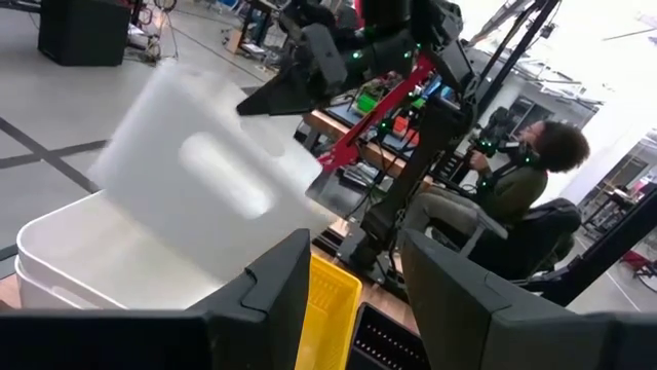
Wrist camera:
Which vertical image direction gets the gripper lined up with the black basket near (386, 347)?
Down.
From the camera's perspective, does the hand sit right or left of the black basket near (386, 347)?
Left.
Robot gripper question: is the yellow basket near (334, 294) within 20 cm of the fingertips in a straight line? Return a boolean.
False
